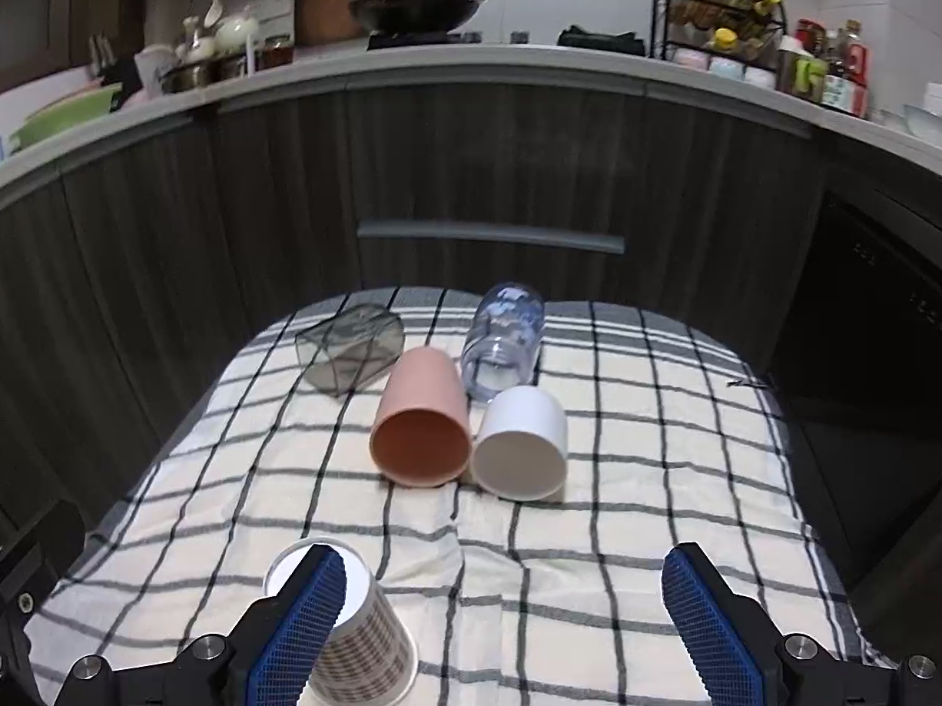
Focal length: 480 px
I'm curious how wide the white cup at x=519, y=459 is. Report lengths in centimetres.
approximately 6.2 centimetres
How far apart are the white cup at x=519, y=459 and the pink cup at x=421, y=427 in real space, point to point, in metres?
approximately 0.084 metres
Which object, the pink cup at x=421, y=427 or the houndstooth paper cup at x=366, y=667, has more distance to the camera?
the pink cup
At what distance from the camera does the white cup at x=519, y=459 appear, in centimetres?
approximately 33.0 centimetres
